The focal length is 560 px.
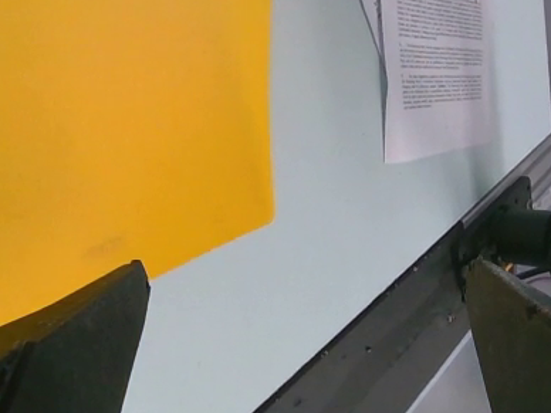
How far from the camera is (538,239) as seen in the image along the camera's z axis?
555mm

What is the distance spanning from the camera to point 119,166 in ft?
0.929

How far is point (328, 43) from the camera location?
0.395 meters

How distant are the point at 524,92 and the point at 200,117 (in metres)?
0.502

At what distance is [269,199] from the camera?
362 mm

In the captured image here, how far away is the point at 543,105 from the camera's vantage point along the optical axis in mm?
714

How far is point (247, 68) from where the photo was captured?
0.340 meters

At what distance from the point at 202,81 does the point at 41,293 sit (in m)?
0.140

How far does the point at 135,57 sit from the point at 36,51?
0.165 ft

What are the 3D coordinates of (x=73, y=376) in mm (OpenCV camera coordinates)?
(-38, 32, 106)

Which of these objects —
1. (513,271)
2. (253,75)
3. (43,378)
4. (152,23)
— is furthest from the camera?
(513,271)

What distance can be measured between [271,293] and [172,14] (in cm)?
18.2

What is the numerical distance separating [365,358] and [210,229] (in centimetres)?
20.0

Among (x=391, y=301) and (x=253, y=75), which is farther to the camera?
(x=391, y=301)

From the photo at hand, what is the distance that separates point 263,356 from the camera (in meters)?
0.368

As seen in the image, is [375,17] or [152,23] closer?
[152,23]

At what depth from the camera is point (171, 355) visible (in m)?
0.314

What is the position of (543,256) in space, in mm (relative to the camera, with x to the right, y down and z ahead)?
(275, 51, 553)

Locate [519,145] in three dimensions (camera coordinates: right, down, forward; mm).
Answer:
(299, -75, 662)

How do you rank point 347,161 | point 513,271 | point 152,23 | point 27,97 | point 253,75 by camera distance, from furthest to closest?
point 513,271 → point 347,161 → point 253,75 → point 152,23 → point 27,97

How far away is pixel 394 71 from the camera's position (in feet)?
1.479

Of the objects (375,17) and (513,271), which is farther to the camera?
(513,271)

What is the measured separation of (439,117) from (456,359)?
254 mm
